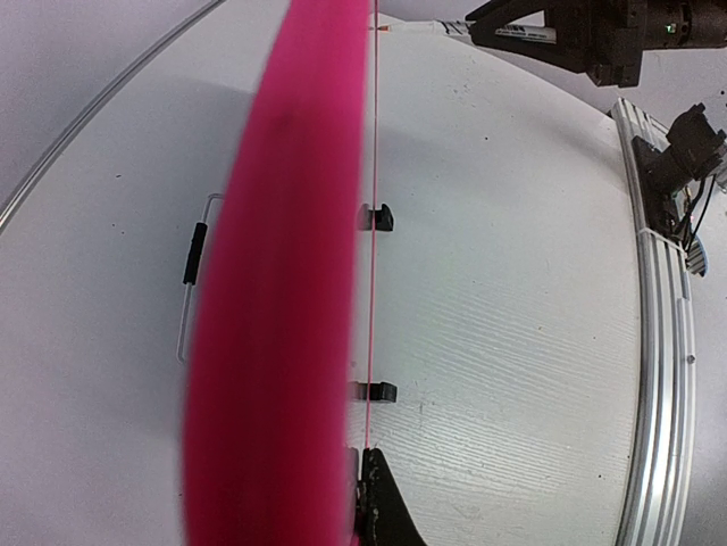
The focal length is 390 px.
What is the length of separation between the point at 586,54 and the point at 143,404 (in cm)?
40.3

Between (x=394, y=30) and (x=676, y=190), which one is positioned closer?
(x=394, y=30)

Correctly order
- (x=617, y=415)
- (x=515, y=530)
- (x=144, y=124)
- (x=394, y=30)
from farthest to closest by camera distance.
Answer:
(x=144, y=124) → (x=617, y=415) → (x=515, y=530) → (x=394, y=30)

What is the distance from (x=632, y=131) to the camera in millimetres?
520

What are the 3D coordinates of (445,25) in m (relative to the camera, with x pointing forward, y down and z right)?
(0.208, -0.152, 0.058)

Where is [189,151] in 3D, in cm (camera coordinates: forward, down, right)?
(37.0, -12.0, -17.3)

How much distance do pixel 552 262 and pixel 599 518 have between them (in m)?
0.272

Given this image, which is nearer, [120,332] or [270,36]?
[120,332]

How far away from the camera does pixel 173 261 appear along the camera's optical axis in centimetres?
31.6

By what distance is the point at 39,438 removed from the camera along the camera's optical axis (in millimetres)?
227

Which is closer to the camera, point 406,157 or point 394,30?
point 394,30

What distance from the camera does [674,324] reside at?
363 millimetres

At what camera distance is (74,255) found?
30.1cm

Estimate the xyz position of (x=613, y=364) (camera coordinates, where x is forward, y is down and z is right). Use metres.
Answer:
(0.338, 0.104, 0.276)

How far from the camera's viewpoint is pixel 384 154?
0.407 m

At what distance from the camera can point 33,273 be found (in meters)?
0.285

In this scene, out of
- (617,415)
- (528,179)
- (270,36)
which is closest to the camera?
(617,415)

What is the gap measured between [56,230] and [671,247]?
2.482ft

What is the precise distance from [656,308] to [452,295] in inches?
11.02

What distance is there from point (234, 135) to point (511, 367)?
362 mm

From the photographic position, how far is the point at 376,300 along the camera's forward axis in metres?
0.330

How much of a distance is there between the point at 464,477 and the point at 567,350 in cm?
16.3

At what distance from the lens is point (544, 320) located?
348 mm
